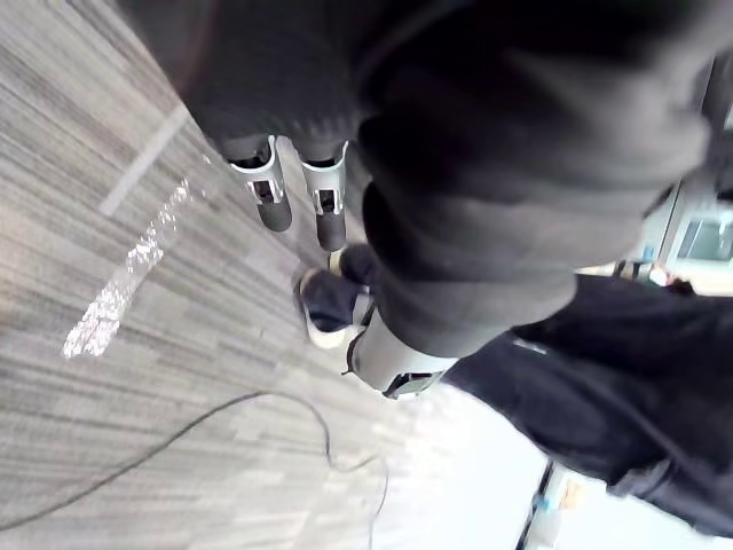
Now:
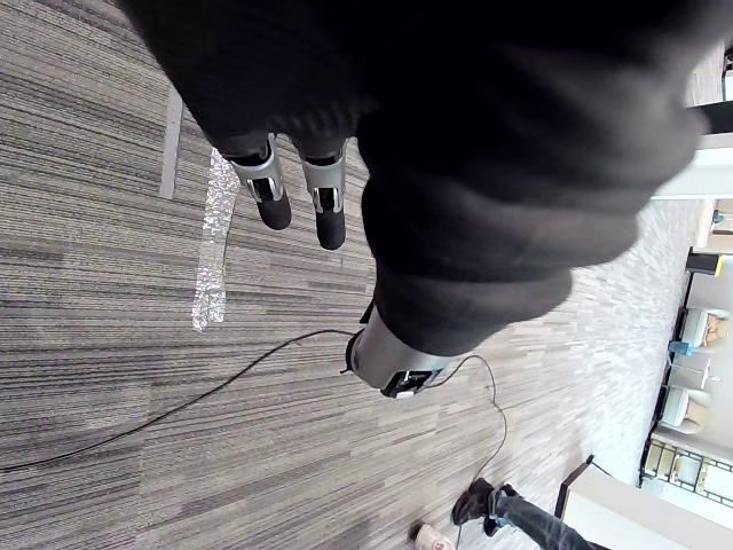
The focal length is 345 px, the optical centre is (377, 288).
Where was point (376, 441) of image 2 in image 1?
[220, 541]
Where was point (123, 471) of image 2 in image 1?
out of view
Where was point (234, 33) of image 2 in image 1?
on the gripper
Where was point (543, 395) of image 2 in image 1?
[418, 524]
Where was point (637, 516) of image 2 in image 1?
out of view
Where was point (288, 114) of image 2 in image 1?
on the gripper
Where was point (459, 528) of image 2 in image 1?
out of view
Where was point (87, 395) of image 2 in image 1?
out of view
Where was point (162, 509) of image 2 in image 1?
out of view
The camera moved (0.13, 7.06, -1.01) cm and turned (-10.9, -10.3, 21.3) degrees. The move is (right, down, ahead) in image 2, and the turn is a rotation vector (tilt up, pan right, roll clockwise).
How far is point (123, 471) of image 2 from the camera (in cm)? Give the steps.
Same point in image 1: out of view, so can't triangulate
Estimated depth ≈ 59.8 cm
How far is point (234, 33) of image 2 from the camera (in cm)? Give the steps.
Same point in image 1: it moves with the camera, so can't triangulate
Estimated depth ≈ 7.2 cm
